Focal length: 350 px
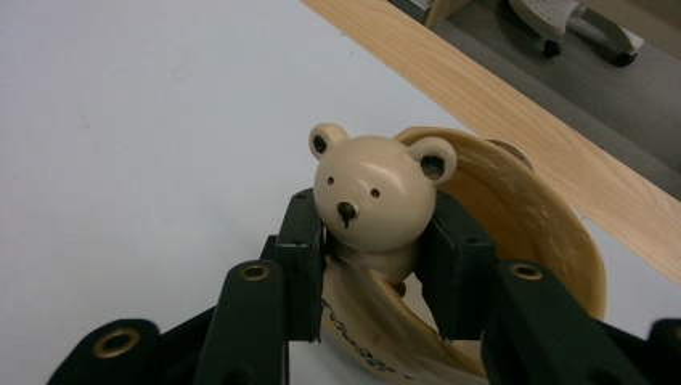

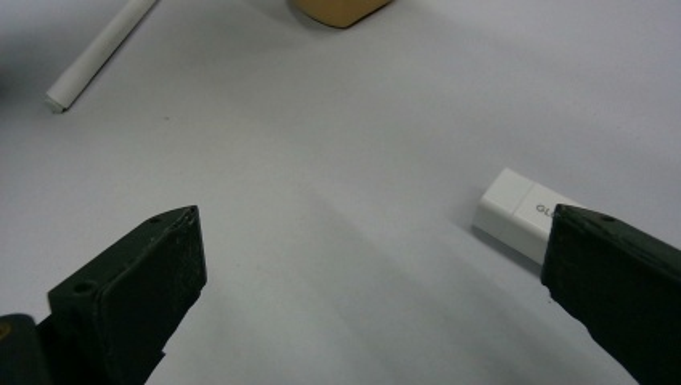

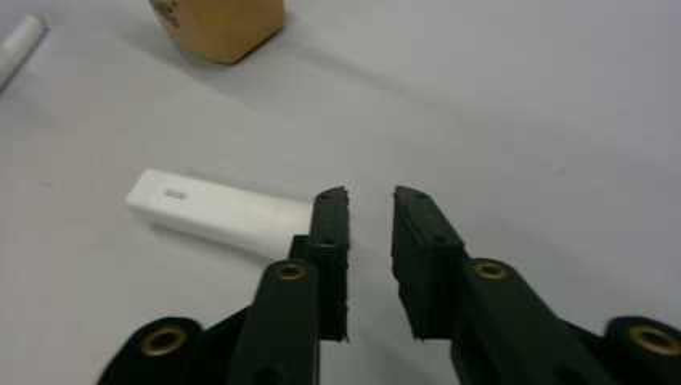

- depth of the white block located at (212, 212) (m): 0.13
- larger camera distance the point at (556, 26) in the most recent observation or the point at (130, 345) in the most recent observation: point at (556, 26) in the most recent observation
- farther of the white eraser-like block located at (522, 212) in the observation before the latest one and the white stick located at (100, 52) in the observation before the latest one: white stick
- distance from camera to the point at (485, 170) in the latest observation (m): 0.15
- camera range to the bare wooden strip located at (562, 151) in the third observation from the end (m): 0.26
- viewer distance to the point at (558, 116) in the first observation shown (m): 1.24
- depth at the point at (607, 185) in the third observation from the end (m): 0.25
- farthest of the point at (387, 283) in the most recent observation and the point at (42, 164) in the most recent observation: point at (42, 164) in the most recent observation
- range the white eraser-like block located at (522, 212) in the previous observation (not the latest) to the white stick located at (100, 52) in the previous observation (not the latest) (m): 0.26
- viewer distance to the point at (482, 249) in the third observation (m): 0.13
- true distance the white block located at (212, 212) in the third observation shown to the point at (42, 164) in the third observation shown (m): 0.12
